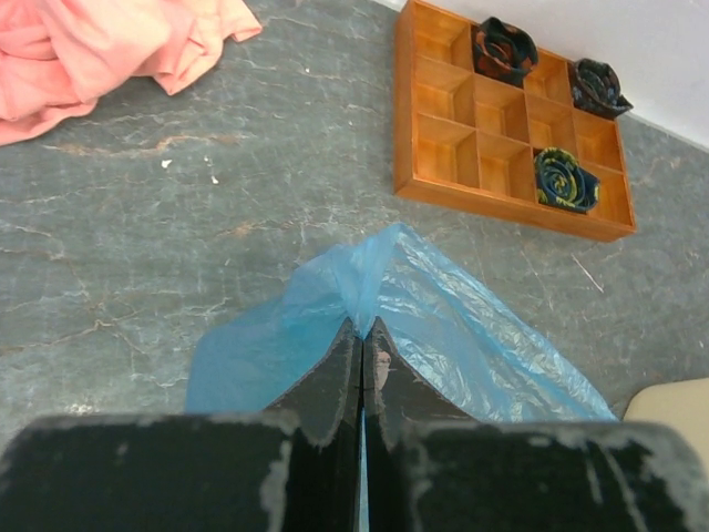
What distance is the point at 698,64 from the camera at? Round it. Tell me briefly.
The point at 698,64 lies at roughly 71 cm from the camera.
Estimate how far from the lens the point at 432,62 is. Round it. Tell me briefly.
The point at 432,62 sits 58 cm from the camera.
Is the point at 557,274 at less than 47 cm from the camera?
no
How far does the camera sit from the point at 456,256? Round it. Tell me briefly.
Looking through the camera, the point at 456,256 is about 56 cm away.
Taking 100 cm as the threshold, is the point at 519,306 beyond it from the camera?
no
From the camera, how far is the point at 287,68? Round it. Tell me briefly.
The point at 287,68 is at a depth of 55 cm.
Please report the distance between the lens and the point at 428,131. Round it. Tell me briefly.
The estimated depth of the point at 428,131 from the camera is 57 cm.
